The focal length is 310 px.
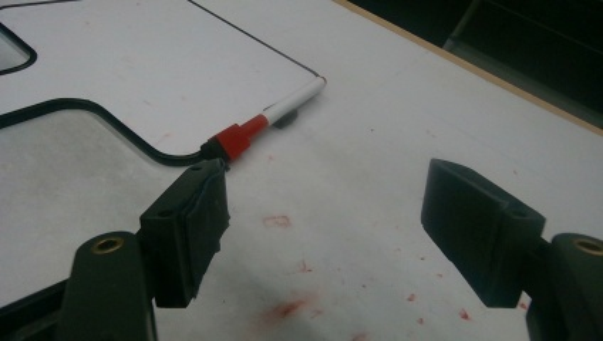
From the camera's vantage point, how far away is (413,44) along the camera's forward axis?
1.308ft

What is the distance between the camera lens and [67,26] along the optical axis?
0.230 metres

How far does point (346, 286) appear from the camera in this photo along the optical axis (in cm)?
14.6

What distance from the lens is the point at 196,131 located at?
0.613ft

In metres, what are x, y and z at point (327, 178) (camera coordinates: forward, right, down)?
(0.192, 0.017, 0.005)

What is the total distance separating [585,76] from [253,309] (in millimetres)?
1694

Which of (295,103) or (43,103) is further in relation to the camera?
(295,103)

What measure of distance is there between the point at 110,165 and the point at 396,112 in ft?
0.715

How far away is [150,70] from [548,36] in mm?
1618

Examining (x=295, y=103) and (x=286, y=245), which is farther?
(x=295, y=103)

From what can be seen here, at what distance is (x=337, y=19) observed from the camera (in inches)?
15.55

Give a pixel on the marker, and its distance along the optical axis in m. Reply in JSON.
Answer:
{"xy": [266, 121], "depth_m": 0.199}

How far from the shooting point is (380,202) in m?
0.190

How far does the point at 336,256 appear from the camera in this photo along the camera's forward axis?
156 mm

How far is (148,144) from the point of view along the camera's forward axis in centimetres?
17.1

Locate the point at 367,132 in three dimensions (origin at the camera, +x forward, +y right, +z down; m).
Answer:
(0.237, 0.051, -0.029)

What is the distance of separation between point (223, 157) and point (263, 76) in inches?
4.16
